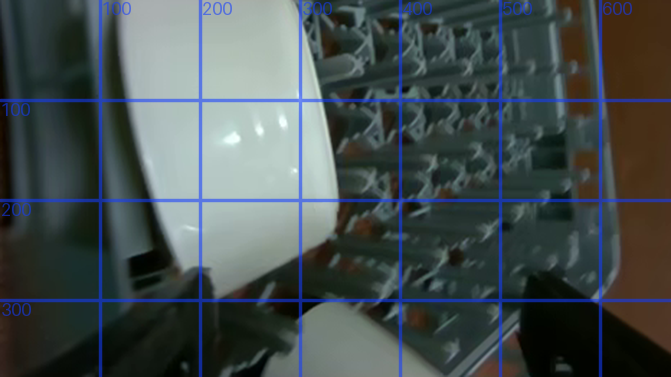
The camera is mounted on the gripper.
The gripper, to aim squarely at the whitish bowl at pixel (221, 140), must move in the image up.
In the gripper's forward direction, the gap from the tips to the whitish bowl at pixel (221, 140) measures 1.9 inches.
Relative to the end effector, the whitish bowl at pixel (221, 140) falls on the left.
